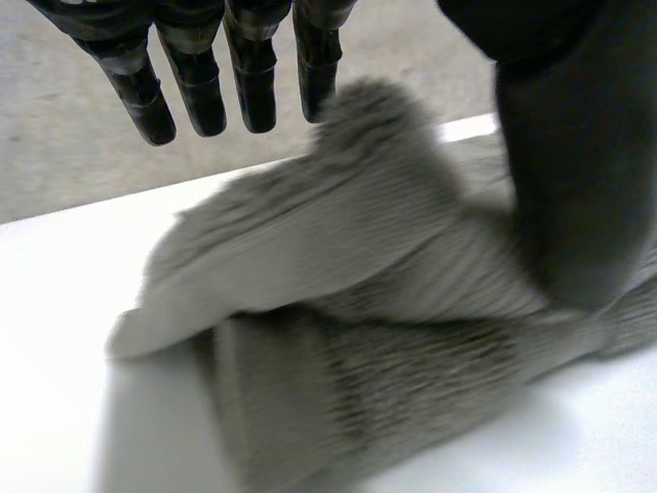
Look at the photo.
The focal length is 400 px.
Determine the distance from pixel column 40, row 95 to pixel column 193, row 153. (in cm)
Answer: 19.7 cm
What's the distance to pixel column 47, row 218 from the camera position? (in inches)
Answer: 19.7 in
